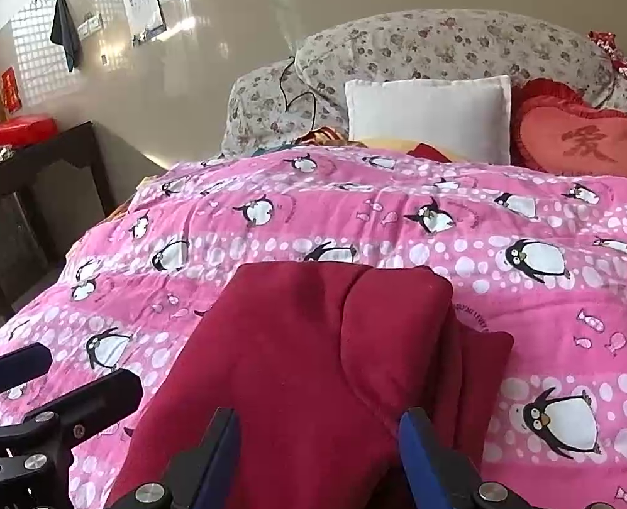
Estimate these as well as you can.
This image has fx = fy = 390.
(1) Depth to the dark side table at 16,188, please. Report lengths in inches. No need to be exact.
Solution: 52 inches
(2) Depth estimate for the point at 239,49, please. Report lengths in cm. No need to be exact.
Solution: 128 centimetres
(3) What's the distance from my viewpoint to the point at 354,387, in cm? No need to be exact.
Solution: 18 centimetres
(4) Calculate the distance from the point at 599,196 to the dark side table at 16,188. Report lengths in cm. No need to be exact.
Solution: 189 centimetres
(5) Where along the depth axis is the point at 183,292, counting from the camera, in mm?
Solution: 391 millimetres
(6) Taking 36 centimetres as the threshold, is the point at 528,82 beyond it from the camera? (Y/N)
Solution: Y
